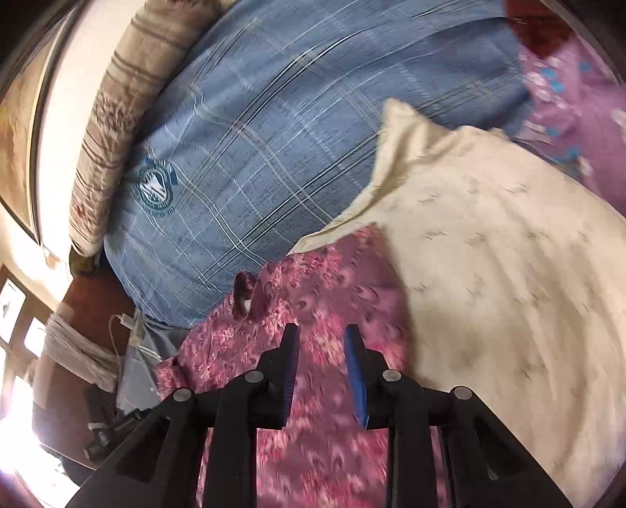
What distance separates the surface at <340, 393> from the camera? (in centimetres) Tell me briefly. Its depth is about 18.6 cm.
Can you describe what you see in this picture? Your black gripper is in front of a pile of fabrics, including a maroon floral garment, a cream cloth and a blue plaid fabric, with bright windows off to the left.
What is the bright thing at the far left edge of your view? A window
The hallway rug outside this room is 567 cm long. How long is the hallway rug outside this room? The hallway rug is 567 cm long.
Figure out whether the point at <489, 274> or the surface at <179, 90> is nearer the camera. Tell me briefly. That would be the point at <489, 274>.
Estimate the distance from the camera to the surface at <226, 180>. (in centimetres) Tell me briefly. Roughly 36.5 cm from the viewpoint.
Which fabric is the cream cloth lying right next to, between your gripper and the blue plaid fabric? The cream cloth is next to the maroon floral garment.
